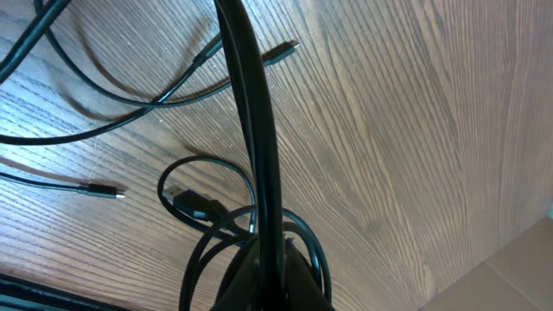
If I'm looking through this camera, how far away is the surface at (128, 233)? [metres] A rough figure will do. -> 0.29 metres.
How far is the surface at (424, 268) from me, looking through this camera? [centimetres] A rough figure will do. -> 64 centimetres.
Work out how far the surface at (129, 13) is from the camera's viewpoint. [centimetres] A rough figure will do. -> 19 centimetres.
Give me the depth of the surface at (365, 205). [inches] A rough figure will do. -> 16 inches.
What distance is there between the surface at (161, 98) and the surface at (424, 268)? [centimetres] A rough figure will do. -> 67 centimetres.
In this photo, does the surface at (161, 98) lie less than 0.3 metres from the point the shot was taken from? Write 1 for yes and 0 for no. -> 1
